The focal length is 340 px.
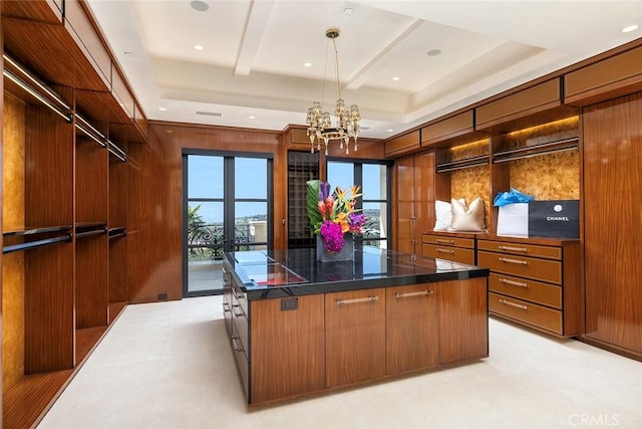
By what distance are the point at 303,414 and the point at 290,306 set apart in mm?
669

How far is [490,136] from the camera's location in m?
4.55

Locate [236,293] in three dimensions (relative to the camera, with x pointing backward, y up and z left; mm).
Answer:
(-2725, -637, 681)

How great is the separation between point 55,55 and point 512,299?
4.70 m

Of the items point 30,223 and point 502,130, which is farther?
point 502,130

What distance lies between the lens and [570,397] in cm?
235

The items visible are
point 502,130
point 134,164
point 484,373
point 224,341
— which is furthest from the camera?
point 134,164

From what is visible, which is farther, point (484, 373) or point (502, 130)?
point (502, 130)

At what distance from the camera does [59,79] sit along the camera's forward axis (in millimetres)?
2684

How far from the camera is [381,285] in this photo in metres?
2.44

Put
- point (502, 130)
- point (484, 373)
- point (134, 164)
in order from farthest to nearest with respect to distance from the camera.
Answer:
point (134, 164) → point (502, 130) → point (484, 373)

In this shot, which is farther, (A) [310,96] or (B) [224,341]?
(A) [310,96]

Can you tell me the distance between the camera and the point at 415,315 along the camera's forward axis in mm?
2566

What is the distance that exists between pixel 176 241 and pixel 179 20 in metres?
3.22

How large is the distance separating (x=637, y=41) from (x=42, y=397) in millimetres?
5200

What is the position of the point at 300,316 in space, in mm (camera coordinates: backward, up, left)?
(-2264, -683, 137)

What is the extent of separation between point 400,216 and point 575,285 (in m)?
3.35

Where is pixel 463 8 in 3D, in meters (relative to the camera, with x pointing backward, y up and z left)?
(-2.40, 1.46, -1.01)

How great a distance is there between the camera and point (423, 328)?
2600mm

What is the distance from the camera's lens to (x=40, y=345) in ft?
8.92

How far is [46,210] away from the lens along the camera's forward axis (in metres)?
2.79

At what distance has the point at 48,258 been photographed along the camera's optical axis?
2742 millimetres

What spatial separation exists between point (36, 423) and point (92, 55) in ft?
8.05
